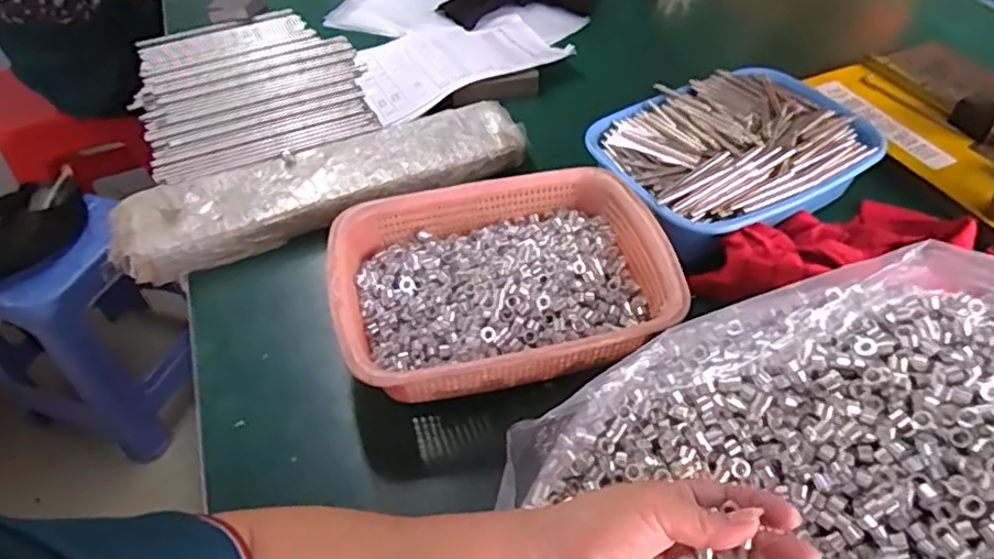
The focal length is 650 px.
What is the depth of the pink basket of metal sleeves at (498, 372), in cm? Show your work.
Edge pixels: (331, 314), (676, 253)
True span ≈ 31.9 cm
Apparent span = sqrt((676 - 331)^2 + (314 - 253)^2) = 350 px
Distance from the camera = focal length * true span / apparent span = 650 * 31.9 / 350 = 59.2 cm
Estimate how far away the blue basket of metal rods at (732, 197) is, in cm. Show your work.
Edge pixels: (665, 231), (878, 130)
True span ≈ 25.6 cm
Apparent span = sqrt((878 - 665)^2 + (231 - 130)^2) = 236 px
Distance from the camera = focal length * true span / apparent span = 650 * 25.6 / 236 = 70.5 cm
